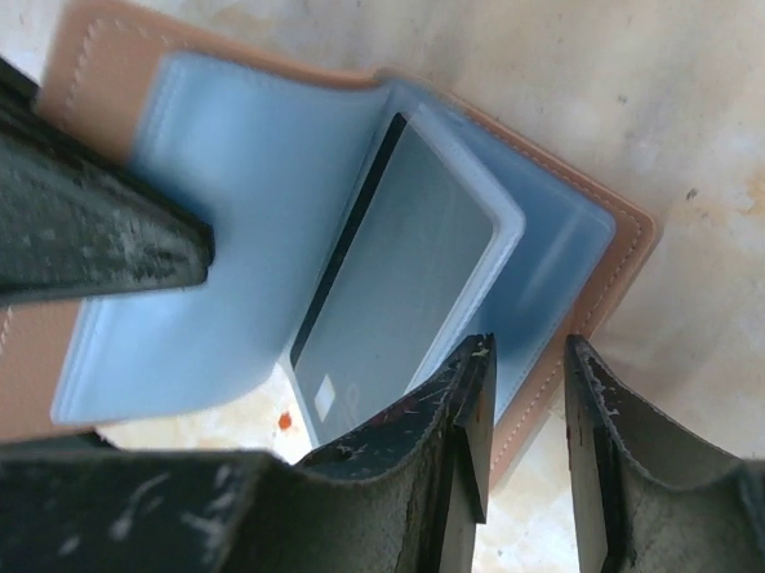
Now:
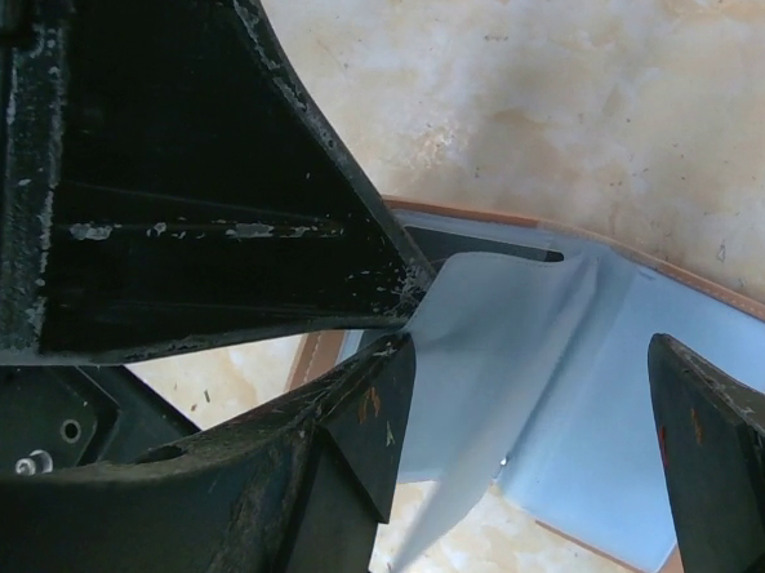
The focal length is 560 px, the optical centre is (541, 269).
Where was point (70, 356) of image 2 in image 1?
moved
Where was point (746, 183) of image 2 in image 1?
[504, 74]
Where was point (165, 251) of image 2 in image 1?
moved
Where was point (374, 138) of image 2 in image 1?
hidden
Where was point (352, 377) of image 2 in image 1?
on the gripper
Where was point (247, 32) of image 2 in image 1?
moved
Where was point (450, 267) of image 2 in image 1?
moved
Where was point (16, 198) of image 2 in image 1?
moved
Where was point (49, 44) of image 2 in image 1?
out of view
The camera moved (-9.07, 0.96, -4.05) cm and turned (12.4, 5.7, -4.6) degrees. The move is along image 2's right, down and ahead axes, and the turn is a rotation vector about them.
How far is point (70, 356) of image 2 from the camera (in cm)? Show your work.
In image 1: it moved, so can't triangulate
Depth by eye: about 8.9 cm
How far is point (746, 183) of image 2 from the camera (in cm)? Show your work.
In image 1: (504, 74)
Lens distortion: small
With the camera's turn undone = (504, 74) rotated by (-12.4, -5.7, 4.6) degrees = (461, 197)
Shift in x = 461 - 746 = -285 px
Pixels from centre = 461 - 541 = -80 px
Depth = (focal length * move right - pixels from centre * move ahead) / shift = (560 * (-9.07) - (-80) * (-4.05)) / (-285) = (-5079.2 - 324) / (-285) = -5403.2 / (-285) = 19.0 cm
